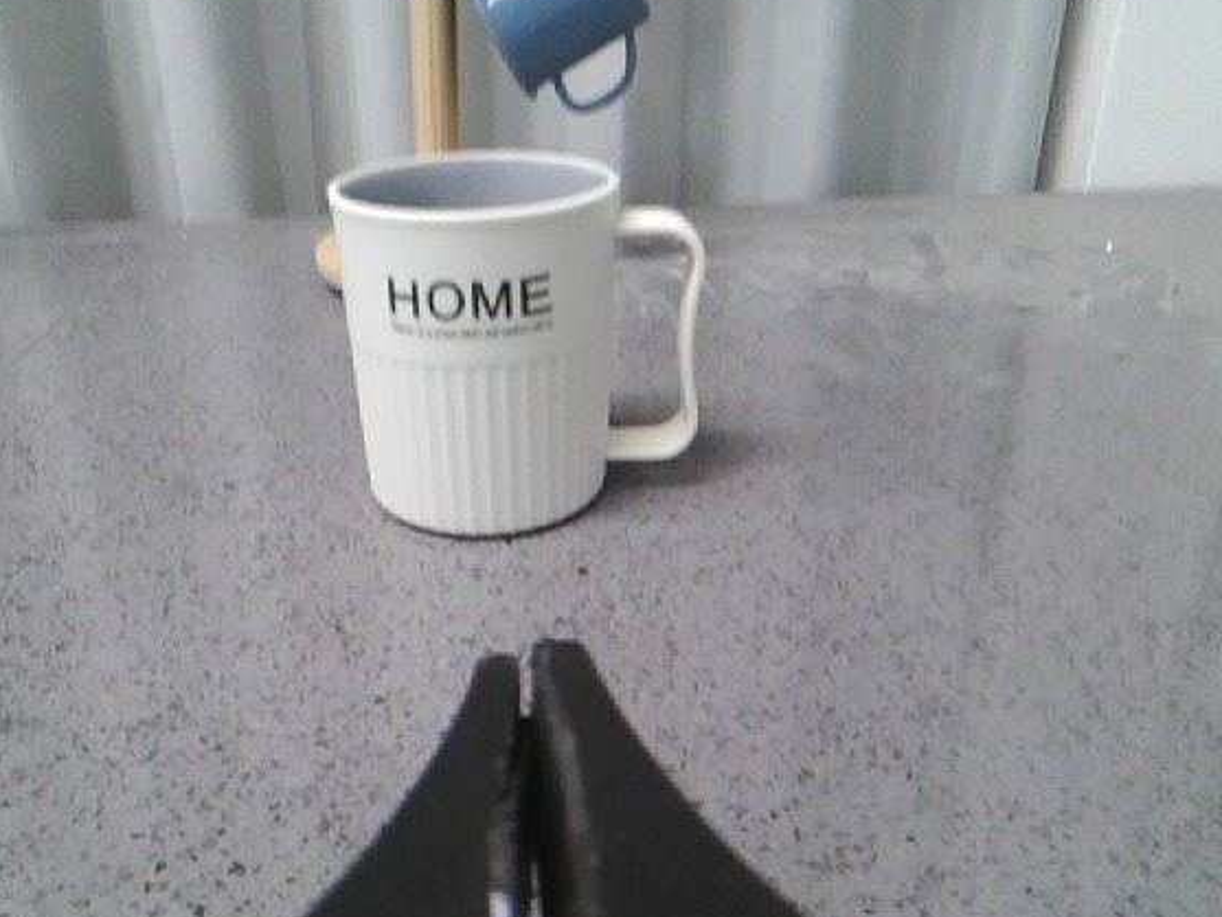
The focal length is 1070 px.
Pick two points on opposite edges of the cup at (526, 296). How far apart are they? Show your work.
Real size ≈ 11.8 cm
Edges: (506, 152), (558, 521)
Apparent size = √((558 - 506)² + (521 - 152)²) = 373 px
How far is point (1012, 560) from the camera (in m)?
0.292
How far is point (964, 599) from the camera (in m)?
0.276
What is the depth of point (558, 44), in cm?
48.1
